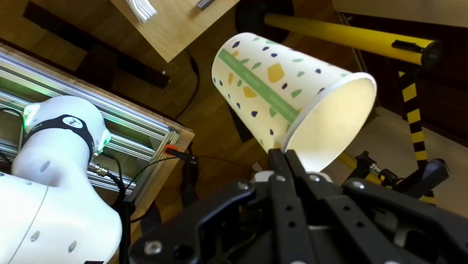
The real-world length of the tapered cream paper cup comes to approximately 127 mm.
The tapered cream paper cup is roughly 68 mm across.
